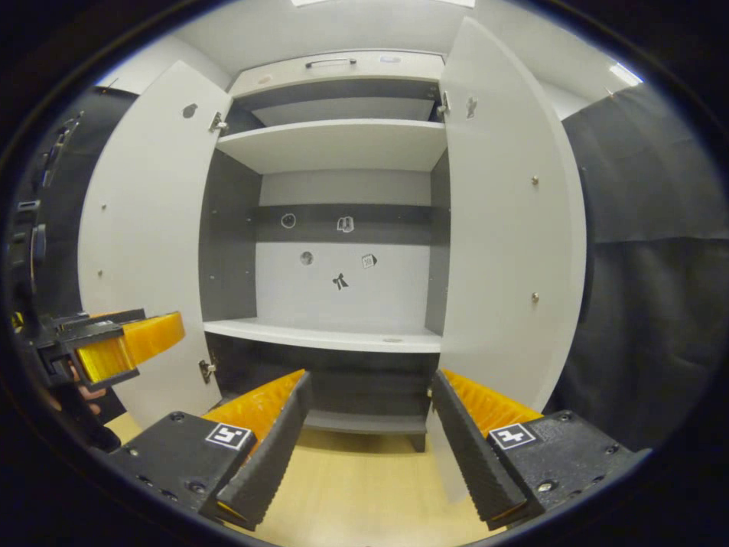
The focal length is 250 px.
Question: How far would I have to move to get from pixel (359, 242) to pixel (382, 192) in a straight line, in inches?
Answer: Somewhere around 6.5 inches.

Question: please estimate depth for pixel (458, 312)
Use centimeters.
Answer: About 31.2 centimeters.

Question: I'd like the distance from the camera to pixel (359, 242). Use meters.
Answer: Pixel (359, 242) sits about 0.631 meters away.

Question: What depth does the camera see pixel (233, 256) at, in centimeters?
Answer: About 54.1 centimeters.

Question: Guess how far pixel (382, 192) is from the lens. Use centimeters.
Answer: The camera is 61.6 centimeters from pixel (382, 192).

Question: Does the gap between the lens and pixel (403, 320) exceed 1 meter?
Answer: no

